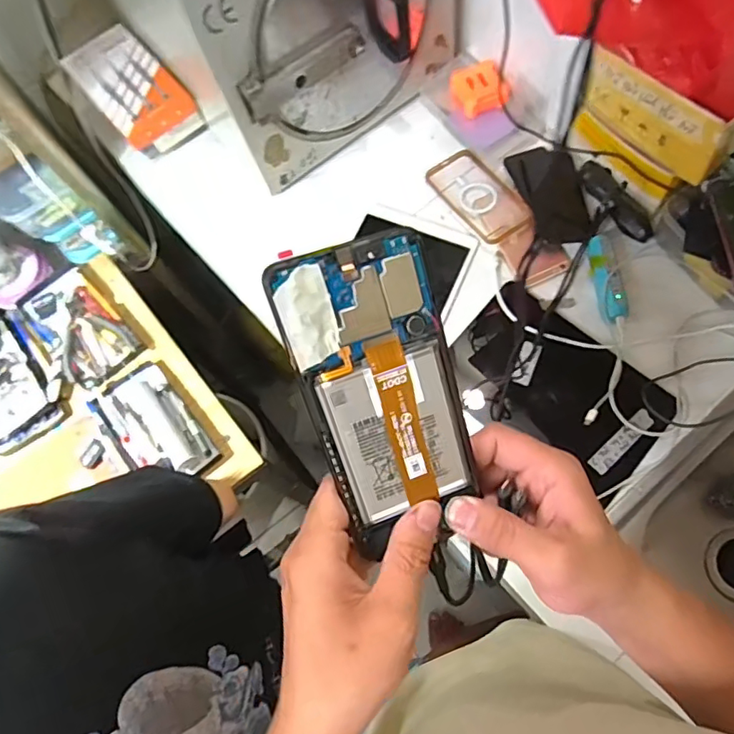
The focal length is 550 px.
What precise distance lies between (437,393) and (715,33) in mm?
528

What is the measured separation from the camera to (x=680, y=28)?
545 mm

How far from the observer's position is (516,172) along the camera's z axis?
77.9 centimetres

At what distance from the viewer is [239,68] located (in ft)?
2.153

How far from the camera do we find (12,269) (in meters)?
0.989

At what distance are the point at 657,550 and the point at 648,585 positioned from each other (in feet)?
1.749

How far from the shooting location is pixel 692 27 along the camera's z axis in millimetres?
538

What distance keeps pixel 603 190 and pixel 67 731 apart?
846mm

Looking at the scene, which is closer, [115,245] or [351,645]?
[351,645]

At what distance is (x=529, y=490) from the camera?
0.289 m

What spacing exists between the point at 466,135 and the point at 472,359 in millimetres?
335

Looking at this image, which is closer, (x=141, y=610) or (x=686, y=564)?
(x=141, y=610)

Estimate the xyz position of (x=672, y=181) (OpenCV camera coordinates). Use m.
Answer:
(0.379, -0.227, 0.658)

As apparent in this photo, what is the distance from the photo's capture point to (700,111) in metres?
0.564

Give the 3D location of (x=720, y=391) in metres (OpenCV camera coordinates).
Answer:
(0.443, 0.030, 0.632)

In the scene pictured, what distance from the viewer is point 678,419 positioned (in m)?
0.623

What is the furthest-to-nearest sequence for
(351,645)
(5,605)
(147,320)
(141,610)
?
(147,320), (141,610), (5,605), (351,645)

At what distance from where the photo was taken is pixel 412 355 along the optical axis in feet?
0.868

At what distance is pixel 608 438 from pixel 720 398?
0.497 ft

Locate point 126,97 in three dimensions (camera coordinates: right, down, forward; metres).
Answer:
(-0.302, -0.341, 0.802)

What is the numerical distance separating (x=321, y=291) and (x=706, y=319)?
0.619 metres

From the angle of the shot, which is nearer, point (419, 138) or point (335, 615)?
point (335, 615)

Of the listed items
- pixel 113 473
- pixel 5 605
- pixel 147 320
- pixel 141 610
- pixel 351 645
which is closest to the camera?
pixel 351 645
